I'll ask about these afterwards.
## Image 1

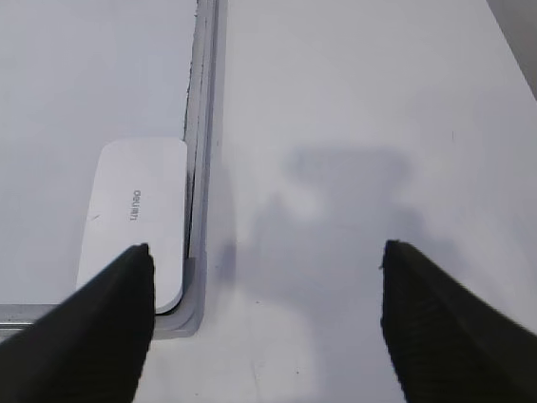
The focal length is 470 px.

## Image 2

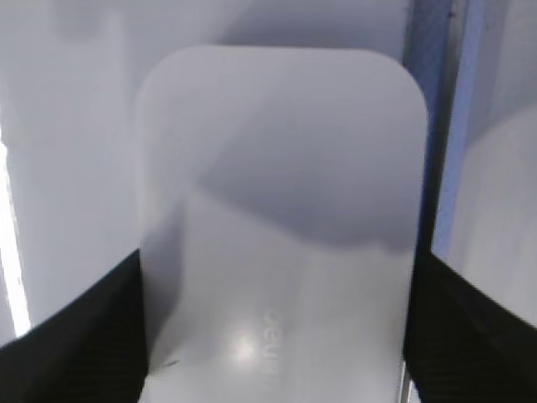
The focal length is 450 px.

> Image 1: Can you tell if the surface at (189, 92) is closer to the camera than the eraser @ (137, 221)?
No.
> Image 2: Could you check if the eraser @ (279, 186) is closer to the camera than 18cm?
Yes.
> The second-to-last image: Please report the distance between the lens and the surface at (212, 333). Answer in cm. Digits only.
30.9
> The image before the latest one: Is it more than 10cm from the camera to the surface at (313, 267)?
Yes.
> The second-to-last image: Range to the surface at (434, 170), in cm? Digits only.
38.9
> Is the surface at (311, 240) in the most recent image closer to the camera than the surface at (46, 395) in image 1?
No.
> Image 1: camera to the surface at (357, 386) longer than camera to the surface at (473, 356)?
Yes.
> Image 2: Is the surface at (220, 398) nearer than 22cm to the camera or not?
Yes.
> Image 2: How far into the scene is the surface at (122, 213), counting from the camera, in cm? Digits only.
14.3
